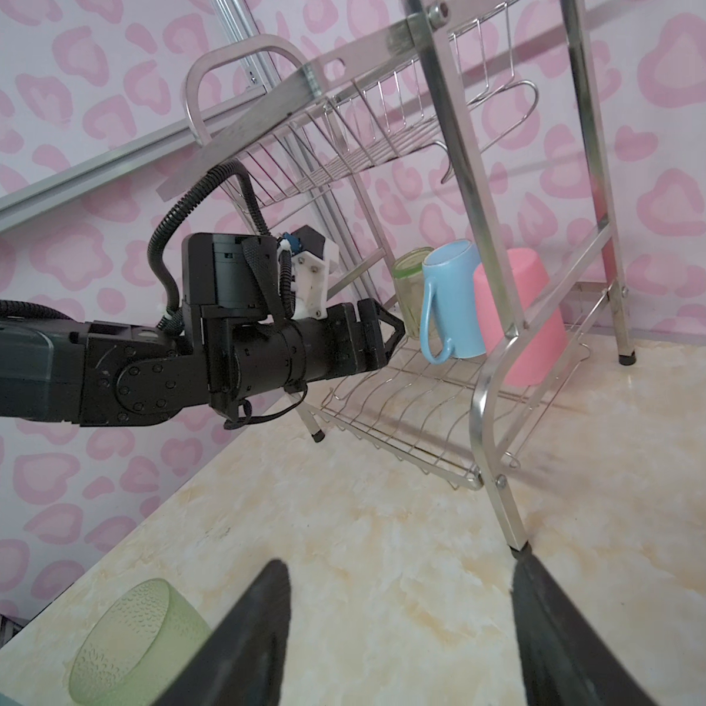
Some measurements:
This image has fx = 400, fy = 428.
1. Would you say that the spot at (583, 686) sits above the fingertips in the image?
No.
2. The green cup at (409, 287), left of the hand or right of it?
To bring the tool in line with the green cup at (409, 287), nudge it right.
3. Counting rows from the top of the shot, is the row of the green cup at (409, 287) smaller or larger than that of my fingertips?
The row number is smaller for the green cup at (409, 287).
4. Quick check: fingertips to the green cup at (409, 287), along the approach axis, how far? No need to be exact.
Along the tool axis, the green cup at (409, 287) sits beyond the tool tip by 16 inches.
